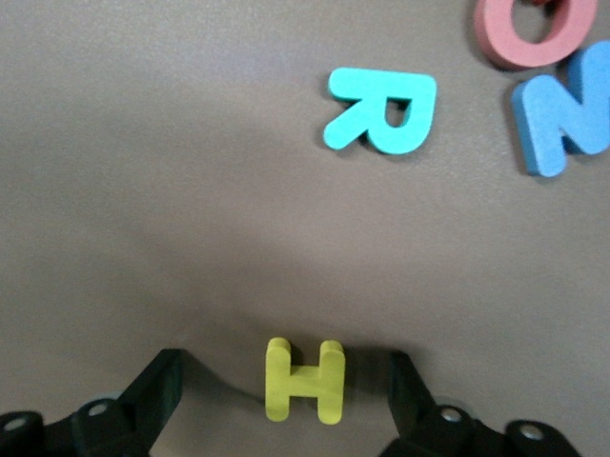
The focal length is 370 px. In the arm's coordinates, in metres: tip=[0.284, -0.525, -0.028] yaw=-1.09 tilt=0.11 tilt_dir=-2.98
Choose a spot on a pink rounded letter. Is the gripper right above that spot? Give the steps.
Pink rounded letter: pixel (511, 52)
Spot straight below the gripper: (284, 372)
Error right in the picture ≈ 0.076 m
Error up in the picture ≈ 0.124 m
Picture right, in the arm's axes = (cos(yaw), sin(yaw)) = (cos(-1.09), sin(-1.09)) = (0.462, -0.887)
Picture up, in the arm's axes = (-sin(yaw), cos(yaw)) = (0.887, 0.462)
Move = error right × picture right + error up × picture up = 0.076 × (0.462, -0.887) + 0.124 × (0.887, 0.462) = (0.145, -0.010) m
Goal = tip + move = (0.284, -0.525) + (0.145, -0.010) = (0.429, -0.535) m
Length of the move = √(0.145² + (-0.010)²) = 0.145 m
Lined up (within 0.02 m)? 0.145 ≥ 0.02, so no
